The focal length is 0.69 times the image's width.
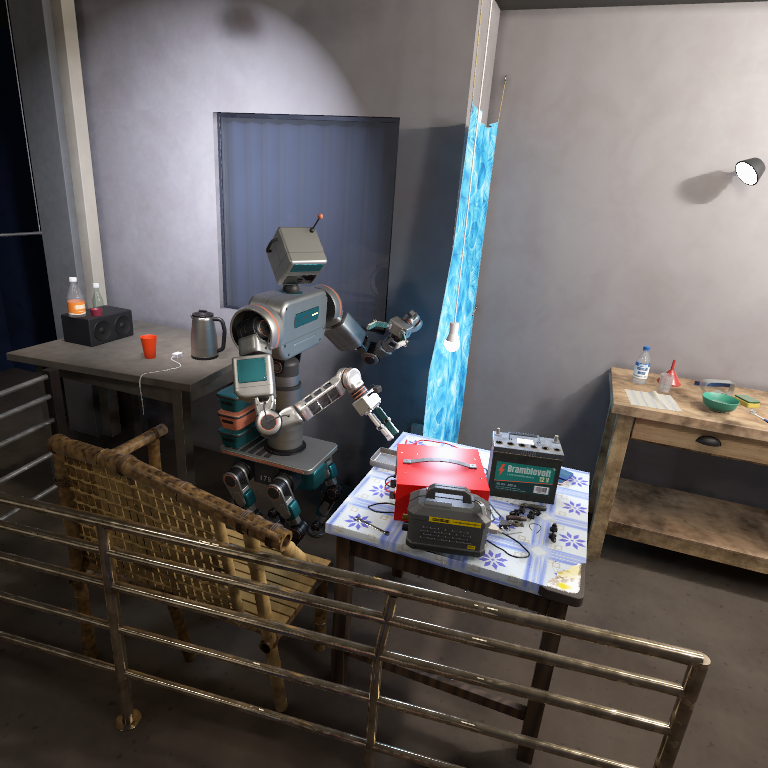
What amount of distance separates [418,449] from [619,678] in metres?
0.913

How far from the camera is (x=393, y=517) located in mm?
1782

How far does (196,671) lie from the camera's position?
2.015m

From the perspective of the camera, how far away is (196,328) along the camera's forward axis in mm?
2789

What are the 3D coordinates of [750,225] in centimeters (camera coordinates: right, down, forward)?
(176.3, -76.3, 260.4)

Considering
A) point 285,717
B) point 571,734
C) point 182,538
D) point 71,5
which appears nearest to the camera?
point 182,538

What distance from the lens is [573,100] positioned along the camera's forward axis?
8.881 ft

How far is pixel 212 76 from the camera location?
2.837 meters

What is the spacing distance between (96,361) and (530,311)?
2.328 m

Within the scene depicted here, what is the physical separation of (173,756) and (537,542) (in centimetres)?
133.9

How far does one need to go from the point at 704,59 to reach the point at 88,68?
10.586ft

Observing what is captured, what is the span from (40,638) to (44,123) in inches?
106.38

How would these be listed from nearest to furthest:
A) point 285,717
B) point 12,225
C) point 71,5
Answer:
point 285,717 < point 71,5 < point 12,225

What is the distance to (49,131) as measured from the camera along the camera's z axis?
306.1 centimetres

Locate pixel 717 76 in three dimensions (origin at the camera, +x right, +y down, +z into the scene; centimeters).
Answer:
(152.8, -140.9, 247.9)

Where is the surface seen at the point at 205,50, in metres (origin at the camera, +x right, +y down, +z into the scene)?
(-0.926, -1.730, 2.807)

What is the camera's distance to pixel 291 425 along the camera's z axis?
1981mm

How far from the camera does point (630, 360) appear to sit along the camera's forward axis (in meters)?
2.980

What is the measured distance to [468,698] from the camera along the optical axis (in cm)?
179.2

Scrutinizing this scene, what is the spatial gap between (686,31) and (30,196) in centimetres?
443.8

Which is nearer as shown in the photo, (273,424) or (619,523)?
(273,424)

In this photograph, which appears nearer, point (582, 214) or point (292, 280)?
point (292, 280)

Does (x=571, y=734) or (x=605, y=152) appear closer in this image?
(x=571, y=734)
